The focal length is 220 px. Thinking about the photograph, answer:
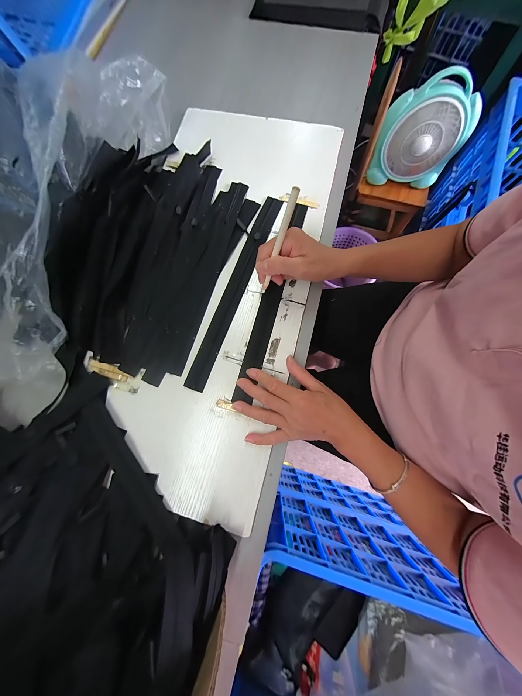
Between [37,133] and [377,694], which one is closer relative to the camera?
[37,133]

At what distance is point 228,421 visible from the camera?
32.2cm

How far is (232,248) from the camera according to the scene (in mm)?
377

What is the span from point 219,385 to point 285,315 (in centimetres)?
14.8

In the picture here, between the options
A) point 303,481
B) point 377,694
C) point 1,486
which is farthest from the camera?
point 303,481

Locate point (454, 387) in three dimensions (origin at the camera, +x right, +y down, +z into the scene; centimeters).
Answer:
(20.7, 4.2, 23.7)

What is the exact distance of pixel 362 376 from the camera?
489 mm

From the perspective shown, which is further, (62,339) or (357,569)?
(357,569)

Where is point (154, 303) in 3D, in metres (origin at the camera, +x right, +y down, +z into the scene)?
(-0.169, -0.070, 0.349)

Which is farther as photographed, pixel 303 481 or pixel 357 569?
pixel 303 481

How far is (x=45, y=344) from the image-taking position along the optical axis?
0.311 meters

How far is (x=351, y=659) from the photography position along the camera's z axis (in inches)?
20.16

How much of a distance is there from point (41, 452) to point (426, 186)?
45.10 inches

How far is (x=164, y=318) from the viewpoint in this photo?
35.0cm

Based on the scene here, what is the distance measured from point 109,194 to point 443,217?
37.10 inches

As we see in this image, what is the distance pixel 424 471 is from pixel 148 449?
1.280 ft

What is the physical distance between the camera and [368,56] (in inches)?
20.19

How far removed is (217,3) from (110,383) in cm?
86.9

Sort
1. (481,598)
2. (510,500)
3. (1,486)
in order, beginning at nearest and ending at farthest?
(510,500)
(481,598)
(1,486)

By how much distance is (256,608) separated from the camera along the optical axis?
559 mm

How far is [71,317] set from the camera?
33.7 cm

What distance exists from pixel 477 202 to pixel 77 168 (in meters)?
0.918

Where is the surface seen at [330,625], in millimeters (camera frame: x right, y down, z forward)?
(154, 617, 493)
